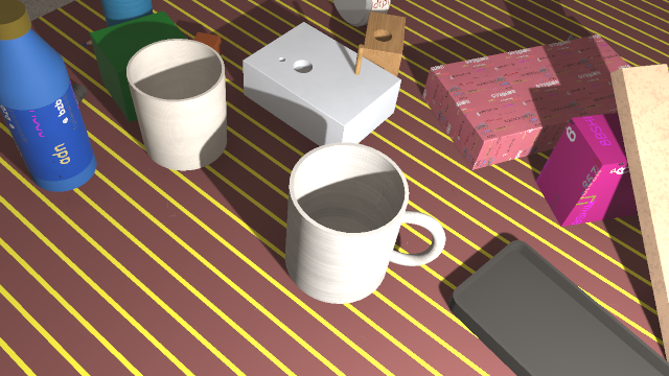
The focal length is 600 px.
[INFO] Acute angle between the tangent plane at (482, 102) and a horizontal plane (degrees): 0°
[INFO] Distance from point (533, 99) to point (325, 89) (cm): 20.9 centimetres
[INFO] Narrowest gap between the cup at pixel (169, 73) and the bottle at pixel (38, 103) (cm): 4.3 centimetres
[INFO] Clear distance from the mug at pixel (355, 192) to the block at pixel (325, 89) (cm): 6.8 centimetres
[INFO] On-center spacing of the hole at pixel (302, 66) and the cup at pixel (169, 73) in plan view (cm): 12.6 centimetres
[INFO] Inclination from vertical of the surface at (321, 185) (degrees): 0°
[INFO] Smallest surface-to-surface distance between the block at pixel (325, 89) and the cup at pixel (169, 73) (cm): 4.4 centimetres
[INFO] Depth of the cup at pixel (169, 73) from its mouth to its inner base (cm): 8.6 centimetres
